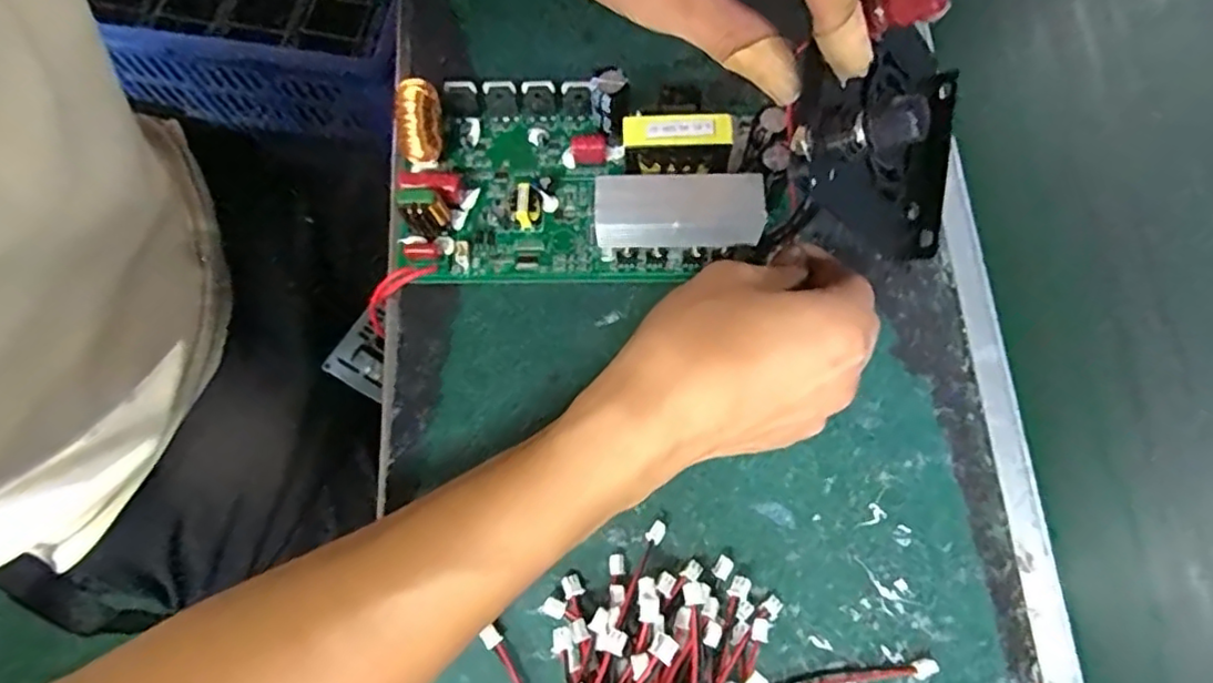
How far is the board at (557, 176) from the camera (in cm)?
31.5
